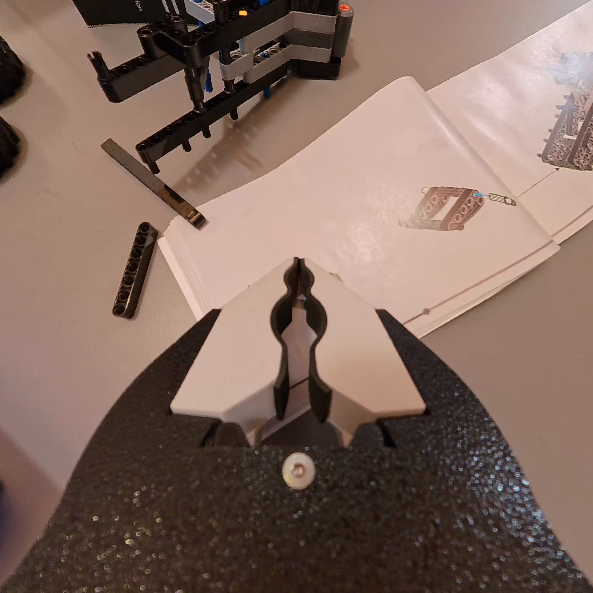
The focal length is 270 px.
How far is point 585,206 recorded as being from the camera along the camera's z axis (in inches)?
6.21

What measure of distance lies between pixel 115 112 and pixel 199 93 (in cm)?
8.5

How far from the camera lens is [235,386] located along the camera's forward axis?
71mm

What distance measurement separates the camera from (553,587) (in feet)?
0.134

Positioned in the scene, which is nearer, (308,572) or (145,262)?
(308,572)

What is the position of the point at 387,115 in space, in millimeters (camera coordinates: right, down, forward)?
(53, -105, 150)

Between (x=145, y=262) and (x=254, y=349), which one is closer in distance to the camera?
(x=254, y=349)

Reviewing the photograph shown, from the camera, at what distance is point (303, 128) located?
0.579 ft

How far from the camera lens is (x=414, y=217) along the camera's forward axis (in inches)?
5.65

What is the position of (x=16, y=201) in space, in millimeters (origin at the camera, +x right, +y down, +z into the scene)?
(-173, -59, 166)

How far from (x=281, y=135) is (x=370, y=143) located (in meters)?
0.061

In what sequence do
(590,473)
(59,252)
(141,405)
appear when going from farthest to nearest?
(59,252)
(590,473)
(141,405)

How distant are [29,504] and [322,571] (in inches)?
6.49

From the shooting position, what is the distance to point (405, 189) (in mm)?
146

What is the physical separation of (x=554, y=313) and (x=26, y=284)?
29.7 centimetres

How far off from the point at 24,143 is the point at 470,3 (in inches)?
13.54

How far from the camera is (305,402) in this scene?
0.136 m

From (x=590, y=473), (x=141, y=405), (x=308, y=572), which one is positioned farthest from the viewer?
(x=590, y=473)

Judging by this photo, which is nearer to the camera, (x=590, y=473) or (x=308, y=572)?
(x=308, y=572)

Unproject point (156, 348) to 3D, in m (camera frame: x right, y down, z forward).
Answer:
(-0.075, 0.028, 0.144)

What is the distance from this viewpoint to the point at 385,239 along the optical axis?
0.147 meters

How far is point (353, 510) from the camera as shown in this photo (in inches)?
1.81

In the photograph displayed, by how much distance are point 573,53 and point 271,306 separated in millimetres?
294
